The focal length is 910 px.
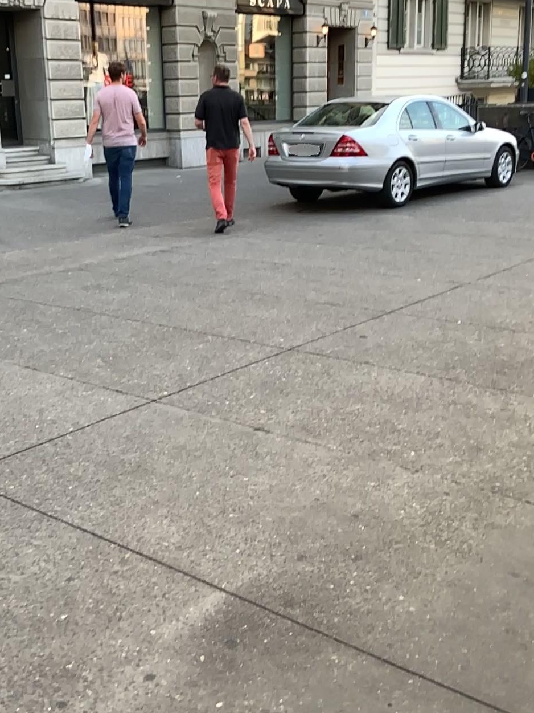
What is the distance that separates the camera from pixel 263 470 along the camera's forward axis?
11.9 feet

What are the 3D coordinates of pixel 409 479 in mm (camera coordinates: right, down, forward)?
(538, 463, 3511)

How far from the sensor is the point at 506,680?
2339 mm

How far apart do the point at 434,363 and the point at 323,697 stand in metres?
2.81

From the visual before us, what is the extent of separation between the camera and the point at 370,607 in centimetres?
267

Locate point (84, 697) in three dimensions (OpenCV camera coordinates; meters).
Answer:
(-0.46, 0.85, 2.29)

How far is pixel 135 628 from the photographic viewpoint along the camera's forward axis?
2.57 m

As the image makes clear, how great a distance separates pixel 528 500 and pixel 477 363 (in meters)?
1.63

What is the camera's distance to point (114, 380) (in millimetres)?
4740

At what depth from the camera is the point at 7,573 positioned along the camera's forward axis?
9.39ft

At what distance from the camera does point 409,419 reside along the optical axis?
4124 mm

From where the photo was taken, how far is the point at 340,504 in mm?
3321

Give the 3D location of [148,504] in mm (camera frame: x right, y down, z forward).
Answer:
(-435, 542, 3348)

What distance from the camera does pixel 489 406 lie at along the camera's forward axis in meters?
4.23
